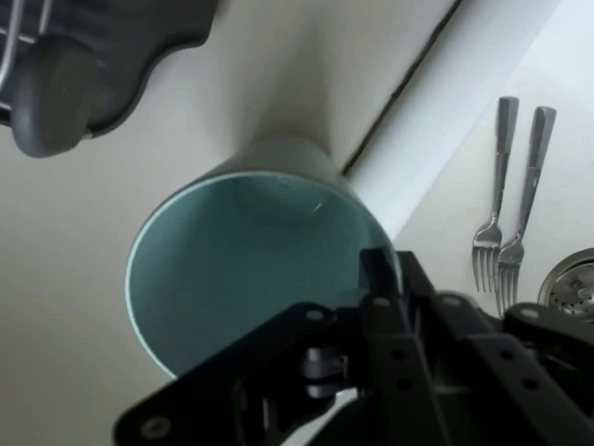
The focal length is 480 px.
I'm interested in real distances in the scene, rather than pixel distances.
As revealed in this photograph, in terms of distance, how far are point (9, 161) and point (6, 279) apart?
0.07 m

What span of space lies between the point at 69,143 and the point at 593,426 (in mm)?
166

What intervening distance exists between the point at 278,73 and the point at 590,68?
32.7 centimetres

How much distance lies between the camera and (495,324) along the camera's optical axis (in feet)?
0.41

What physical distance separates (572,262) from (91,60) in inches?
19.40

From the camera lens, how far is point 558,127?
452mm

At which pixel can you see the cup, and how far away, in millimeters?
(248, 264), 234 millimeters

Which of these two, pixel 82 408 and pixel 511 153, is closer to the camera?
pixel 82 408

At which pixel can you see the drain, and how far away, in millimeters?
(593,289), 500 millimeters

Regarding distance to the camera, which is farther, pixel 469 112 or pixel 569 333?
pixel 469 112

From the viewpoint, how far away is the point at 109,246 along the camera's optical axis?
281 millimetres

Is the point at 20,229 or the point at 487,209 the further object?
the point at 487,209

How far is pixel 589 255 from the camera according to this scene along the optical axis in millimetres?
490

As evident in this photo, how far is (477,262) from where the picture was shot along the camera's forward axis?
0.48m

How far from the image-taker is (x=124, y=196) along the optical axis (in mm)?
275

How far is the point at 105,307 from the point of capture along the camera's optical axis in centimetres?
29.0

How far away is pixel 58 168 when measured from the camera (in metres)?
0.27

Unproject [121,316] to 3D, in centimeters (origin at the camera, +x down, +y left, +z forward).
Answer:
(5.7, 10.7, 29.1)

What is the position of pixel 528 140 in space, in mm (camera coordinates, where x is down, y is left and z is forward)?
(-79, -222, 454)
